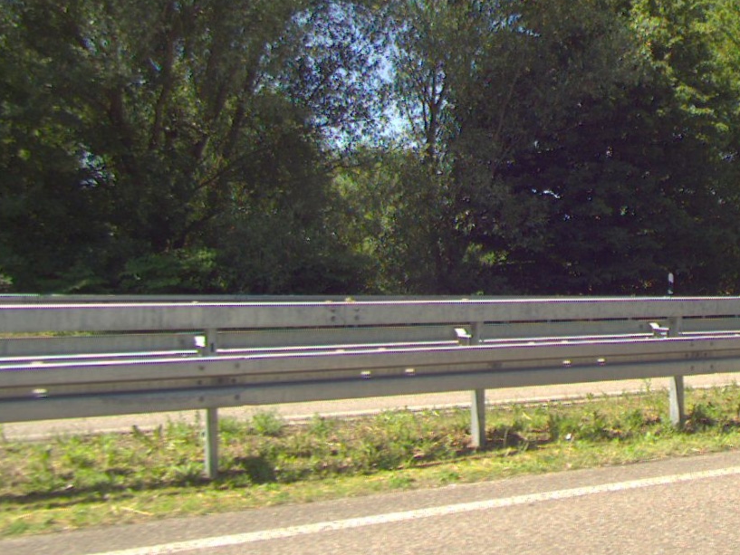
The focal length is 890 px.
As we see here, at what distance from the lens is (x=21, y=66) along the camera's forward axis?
2042 centimetres

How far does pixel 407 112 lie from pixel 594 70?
17.7ft

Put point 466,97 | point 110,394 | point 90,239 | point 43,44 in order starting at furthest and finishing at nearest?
point 466,97, point 43,44, point 90,239, point 110,394

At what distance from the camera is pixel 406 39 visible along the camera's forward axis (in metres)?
22.9

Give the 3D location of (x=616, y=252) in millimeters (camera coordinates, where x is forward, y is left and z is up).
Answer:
(26991, -7685, 746)

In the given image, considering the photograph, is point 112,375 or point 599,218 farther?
point 599,218

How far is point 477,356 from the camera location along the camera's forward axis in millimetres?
6631

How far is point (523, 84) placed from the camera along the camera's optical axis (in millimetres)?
27226

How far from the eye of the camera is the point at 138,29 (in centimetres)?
1981

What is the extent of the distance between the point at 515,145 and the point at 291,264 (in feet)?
28.7

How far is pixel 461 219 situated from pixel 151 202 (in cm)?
925

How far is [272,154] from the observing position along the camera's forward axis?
25.9 m

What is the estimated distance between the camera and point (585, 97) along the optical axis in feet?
85.6

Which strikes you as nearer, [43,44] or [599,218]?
[43,44]

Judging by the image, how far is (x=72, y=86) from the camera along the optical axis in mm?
23198

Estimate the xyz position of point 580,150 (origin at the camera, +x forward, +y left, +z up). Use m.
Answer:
(27.00, -6.53, 3.78)

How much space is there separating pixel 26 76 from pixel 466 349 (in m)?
15.9

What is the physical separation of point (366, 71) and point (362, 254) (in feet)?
21.0

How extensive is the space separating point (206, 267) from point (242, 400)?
14.3m

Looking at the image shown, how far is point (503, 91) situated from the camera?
83.4 ft

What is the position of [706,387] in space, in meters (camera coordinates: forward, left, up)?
(8.45, -3.32, -1.06)

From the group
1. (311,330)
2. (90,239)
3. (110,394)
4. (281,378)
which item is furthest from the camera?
(90,239)

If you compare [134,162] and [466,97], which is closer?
[134,162]
